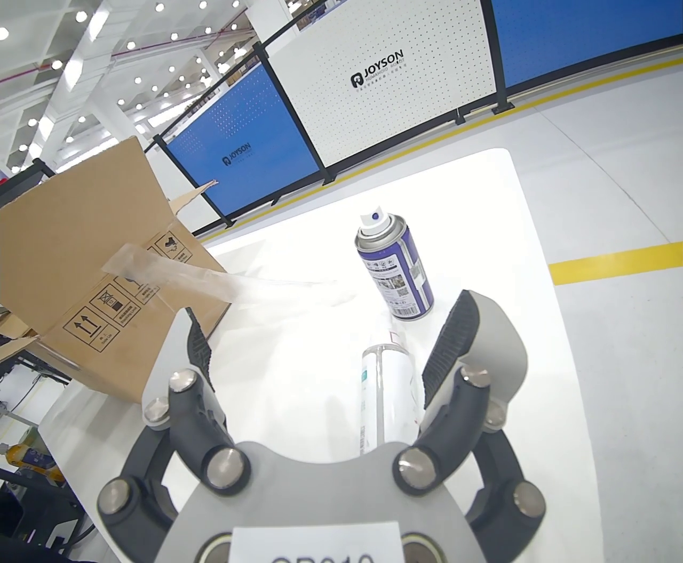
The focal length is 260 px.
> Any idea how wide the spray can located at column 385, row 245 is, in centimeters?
4.0
